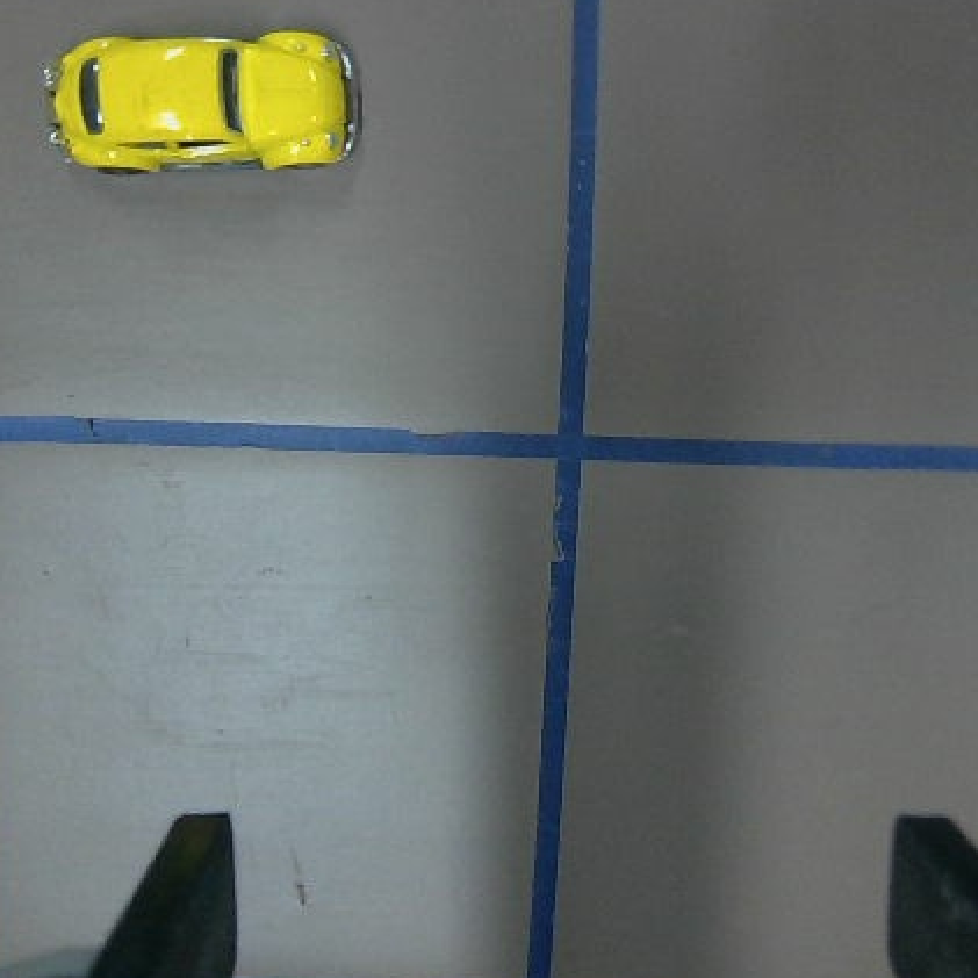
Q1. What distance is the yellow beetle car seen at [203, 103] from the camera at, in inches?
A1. 15.1

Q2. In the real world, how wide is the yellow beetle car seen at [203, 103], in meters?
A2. 0.043

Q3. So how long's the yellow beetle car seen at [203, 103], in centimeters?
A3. 11.2

